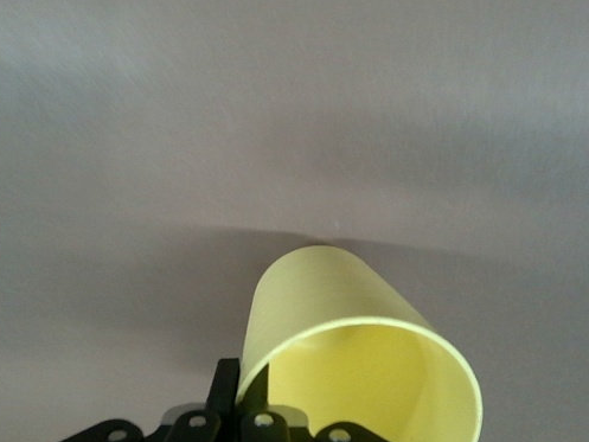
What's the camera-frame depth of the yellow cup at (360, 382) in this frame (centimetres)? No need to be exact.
21cm.
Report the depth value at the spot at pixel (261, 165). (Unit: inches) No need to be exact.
8in.
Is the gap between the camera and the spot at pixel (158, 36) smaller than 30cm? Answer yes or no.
Yes.
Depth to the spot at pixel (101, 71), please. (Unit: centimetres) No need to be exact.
20cm.
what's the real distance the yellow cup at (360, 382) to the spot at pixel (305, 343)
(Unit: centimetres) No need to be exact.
4cm.
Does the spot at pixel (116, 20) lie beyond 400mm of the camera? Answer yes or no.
No.
